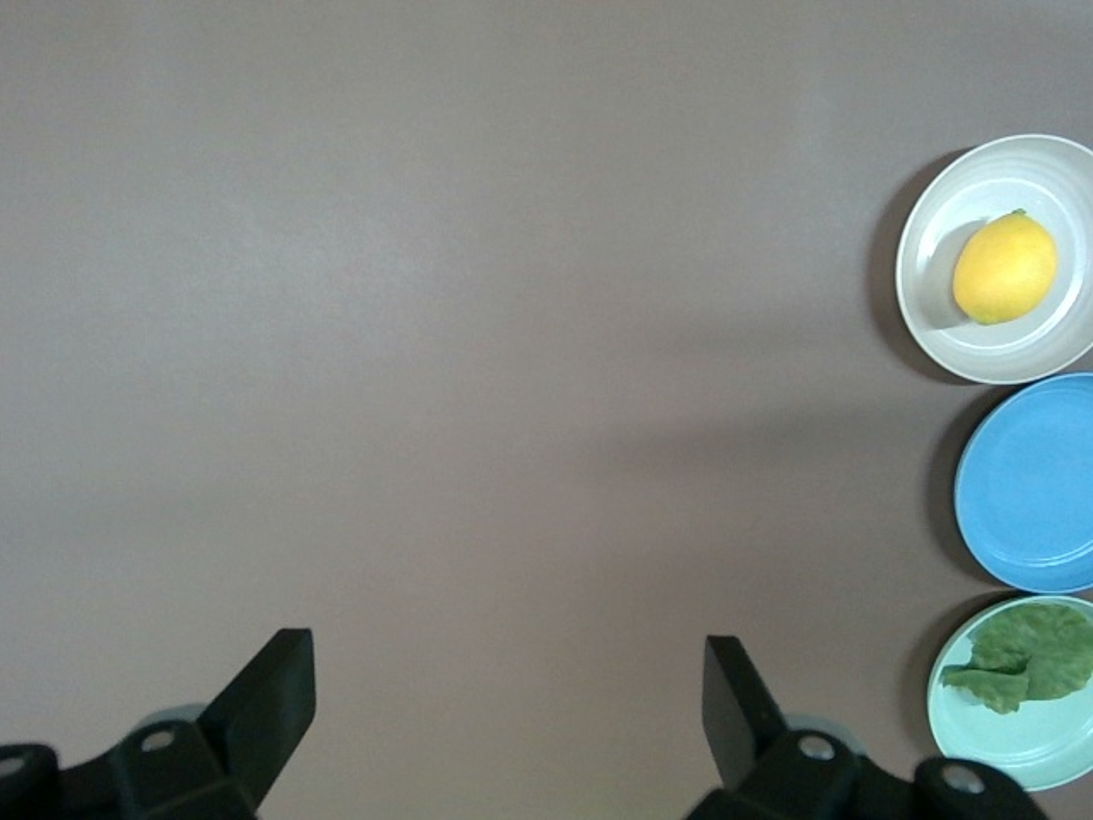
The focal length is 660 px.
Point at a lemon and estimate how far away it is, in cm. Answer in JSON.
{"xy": [1008, 263], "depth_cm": 49.4}
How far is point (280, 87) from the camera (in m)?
0.514
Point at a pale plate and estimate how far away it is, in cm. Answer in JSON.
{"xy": [1034, 171], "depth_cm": 52.6}
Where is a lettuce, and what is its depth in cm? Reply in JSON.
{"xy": [1030, 650], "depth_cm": 59.9}
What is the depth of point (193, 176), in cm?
52.3
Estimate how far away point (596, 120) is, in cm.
52.5
